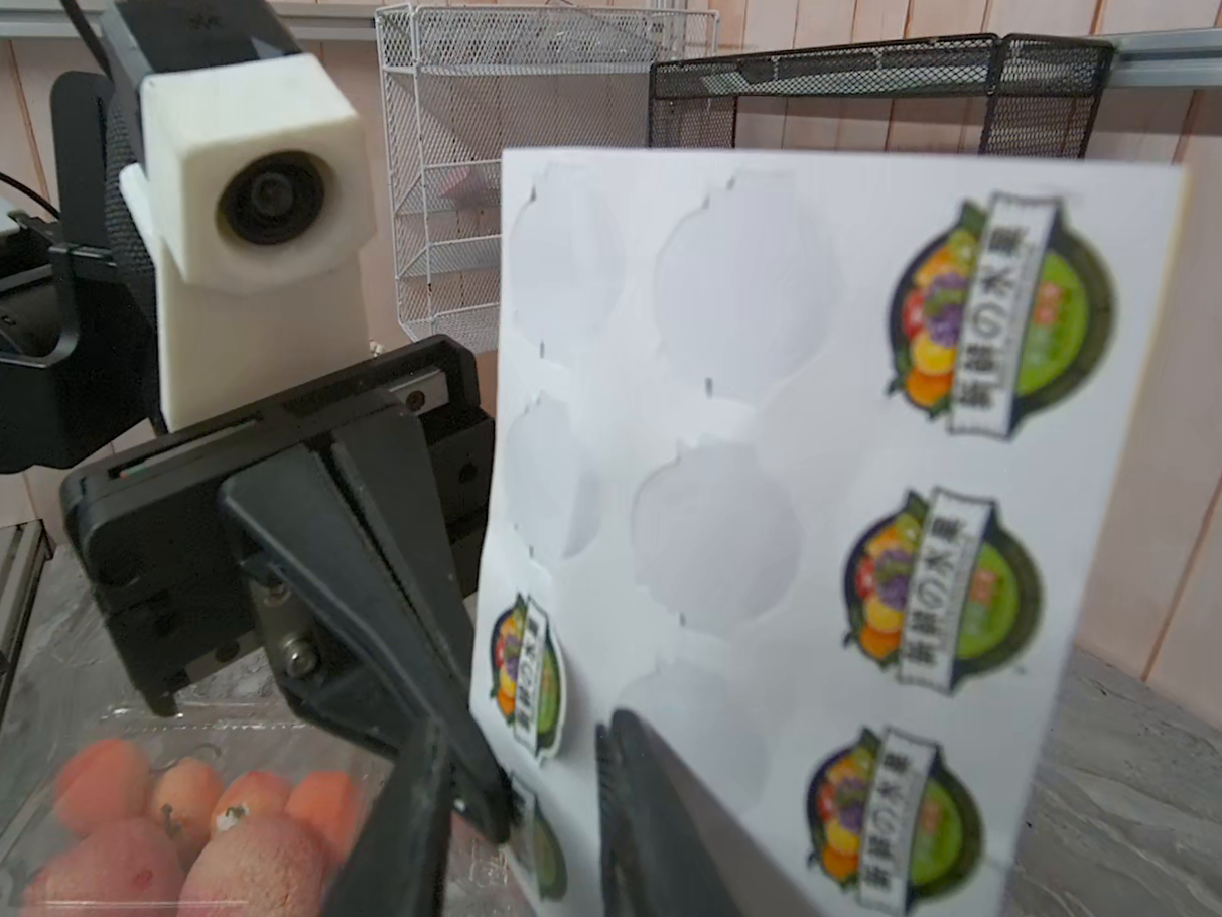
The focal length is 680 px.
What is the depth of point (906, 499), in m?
0.068
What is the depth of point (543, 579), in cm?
9.7
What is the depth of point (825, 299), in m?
0.071
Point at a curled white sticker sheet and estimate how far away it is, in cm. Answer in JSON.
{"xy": [822, 362], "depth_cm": 7.2}
